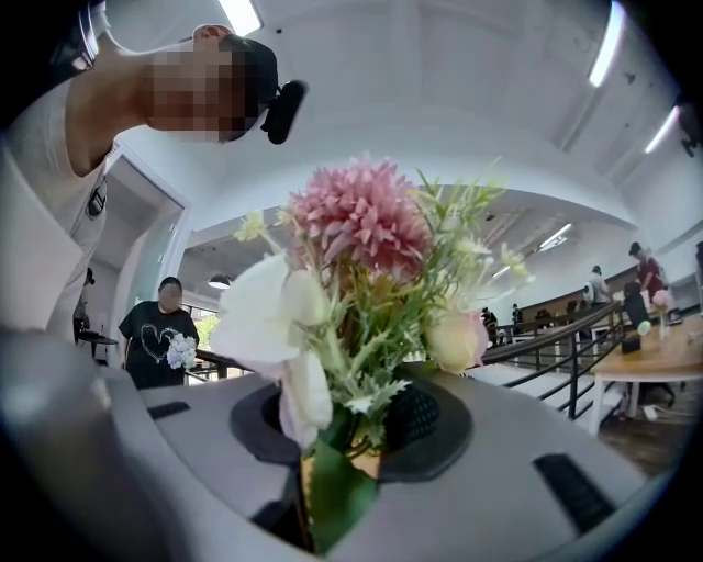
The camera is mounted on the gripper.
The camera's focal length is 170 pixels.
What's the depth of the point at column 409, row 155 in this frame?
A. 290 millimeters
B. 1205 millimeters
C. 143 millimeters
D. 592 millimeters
B

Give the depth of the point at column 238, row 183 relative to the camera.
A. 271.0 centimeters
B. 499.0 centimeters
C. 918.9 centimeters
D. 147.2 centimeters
D

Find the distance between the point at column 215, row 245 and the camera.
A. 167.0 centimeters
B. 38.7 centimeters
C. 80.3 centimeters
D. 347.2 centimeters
D

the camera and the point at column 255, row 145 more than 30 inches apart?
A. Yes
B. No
A

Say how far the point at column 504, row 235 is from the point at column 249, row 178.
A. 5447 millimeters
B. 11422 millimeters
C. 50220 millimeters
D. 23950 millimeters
A

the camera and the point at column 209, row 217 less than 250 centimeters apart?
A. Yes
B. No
A

